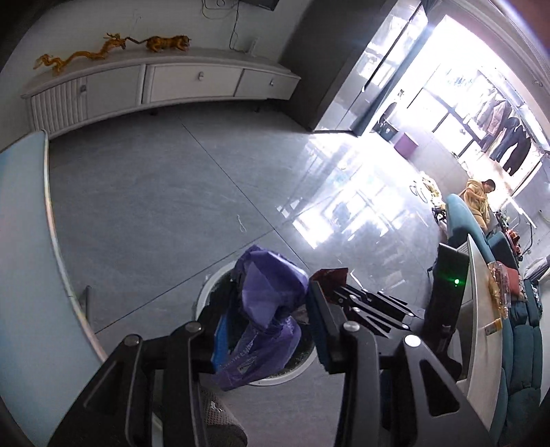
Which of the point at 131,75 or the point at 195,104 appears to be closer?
the point at 131,75

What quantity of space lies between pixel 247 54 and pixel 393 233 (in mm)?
1651

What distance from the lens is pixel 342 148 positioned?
5.546 ft

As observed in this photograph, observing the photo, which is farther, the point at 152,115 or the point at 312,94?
the point at 312,94

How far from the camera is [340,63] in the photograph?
111.8 centimetres

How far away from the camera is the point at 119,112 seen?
71.3cm

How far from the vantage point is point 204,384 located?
1.440ft

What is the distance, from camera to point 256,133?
1.236 m

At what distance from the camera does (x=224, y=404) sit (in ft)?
1.412

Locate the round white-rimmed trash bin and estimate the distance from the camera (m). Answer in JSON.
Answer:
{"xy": [206, 292], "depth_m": 0.344}

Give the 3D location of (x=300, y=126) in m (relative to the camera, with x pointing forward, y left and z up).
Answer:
(1.597, -0.239, 0.874)

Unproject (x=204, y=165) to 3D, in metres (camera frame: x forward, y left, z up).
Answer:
(0.896, 0.310, 0.301)

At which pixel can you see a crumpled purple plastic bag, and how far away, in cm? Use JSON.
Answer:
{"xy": [268, 303], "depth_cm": 10.6}

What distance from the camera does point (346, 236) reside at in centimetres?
102.3

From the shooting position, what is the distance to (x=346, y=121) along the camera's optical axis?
1808 millimetres

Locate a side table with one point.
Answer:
(478, 330)

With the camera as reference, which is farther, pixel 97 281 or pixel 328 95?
pixel 328 95

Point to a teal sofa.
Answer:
(523, 344)

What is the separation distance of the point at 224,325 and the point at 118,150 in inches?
41.06

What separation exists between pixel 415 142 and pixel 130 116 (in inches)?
144.80

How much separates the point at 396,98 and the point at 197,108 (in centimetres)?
302.4
